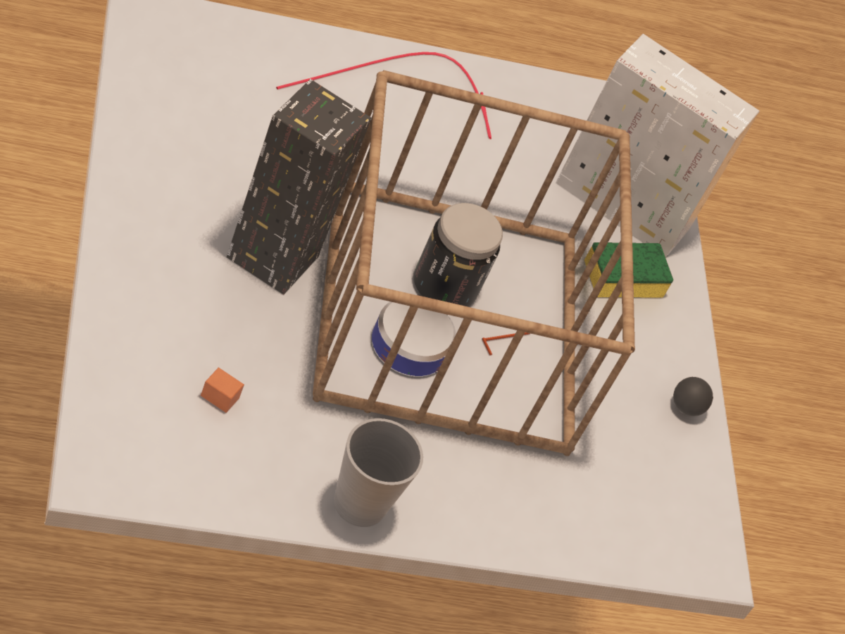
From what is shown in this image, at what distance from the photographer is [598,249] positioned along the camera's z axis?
2.078 metres

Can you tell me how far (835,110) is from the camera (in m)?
3.909

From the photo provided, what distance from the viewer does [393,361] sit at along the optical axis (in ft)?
6.640

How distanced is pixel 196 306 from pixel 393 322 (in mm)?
204

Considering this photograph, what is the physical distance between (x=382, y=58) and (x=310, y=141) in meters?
0.451

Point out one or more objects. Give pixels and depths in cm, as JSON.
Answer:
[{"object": "ball", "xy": [693, 396], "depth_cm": 208.4}, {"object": "can", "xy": [417, 342], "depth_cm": 202.4}]

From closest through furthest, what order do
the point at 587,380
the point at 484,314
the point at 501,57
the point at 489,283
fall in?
the point at 484,314
the point at 587,380
the point at 489,283
the point at 501,57

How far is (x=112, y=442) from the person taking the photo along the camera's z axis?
188.3 centimetres

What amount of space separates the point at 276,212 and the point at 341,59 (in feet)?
1.251

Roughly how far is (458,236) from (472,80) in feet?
1.191

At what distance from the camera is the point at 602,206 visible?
2.100 m

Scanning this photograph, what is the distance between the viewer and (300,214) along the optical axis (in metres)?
1.968

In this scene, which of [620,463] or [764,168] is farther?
[764,168]

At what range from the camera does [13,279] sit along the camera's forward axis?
3068 millimetres

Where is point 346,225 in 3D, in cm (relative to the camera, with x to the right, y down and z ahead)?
(-8.0, -9.8, 207.0)

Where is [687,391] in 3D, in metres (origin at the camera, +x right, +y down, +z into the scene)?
(0.284, 0.080, 2.086)

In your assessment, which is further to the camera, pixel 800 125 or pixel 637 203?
pixel 800 125

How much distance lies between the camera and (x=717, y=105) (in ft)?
6.984
